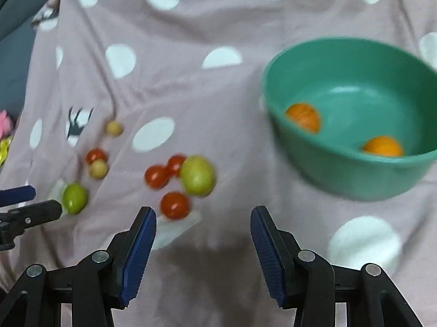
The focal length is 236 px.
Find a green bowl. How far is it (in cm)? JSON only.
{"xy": [363, 178], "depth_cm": 13.8}
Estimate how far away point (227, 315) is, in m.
0.13
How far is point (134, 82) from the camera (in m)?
0.40
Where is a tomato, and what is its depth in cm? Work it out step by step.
Position in the image: (174, 205)
Edge pixels: (159, 206), (191, 206)
Size in pixels = 191 − 159 = 32 px
Physical size ≈ 3.0 cm
Depth = focal length × physical size ÷ size in pixels = 236 × 3.0 ÷ 32 = 22.1 cm
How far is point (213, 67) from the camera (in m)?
0.37
